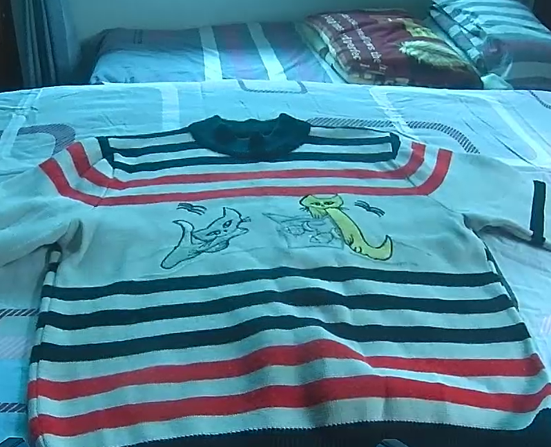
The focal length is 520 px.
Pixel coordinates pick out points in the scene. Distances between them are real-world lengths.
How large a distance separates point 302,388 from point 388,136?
1.426 feet

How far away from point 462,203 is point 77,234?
0.431 meters

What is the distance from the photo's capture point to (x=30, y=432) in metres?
0.313

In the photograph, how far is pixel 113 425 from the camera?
0.329 m

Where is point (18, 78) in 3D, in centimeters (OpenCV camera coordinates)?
(-110.5, -69.3, 205.1)

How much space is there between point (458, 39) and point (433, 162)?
4.649ft

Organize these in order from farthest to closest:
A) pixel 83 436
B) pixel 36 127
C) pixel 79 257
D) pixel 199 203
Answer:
pixel 36 127
pixel 199 203
pixel 79 257
pixel 83 436

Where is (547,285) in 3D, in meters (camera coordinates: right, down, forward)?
(0.296, 0.054, 0.502)

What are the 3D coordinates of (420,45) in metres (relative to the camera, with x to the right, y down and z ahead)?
(0.509, -0.633, 1.685)

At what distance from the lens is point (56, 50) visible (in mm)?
1912

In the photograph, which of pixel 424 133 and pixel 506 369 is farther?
pixel 424 133

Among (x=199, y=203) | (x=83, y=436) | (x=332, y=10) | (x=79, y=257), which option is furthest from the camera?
(x=332, y=10)

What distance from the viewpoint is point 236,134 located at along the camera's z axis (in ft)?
2.202

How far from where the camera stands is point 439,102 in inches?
33.66

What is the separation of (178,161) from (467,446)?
1.467ft

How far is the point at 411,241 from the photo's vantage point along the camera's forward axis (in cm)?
52.5

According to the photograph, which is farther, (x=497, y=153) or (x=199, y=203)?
(x=497, y=153)

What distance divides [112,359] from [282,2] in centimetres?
204.7

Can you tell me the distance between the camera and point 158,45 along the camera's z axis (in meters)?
1.878

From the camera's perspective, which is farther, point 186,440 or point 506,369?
point 506,369

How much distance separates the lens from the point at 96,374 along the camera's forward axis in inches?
14.32

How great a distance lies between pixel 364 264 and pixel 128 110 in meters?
0.440

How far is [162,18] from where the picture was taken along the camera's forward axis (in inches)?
81.09
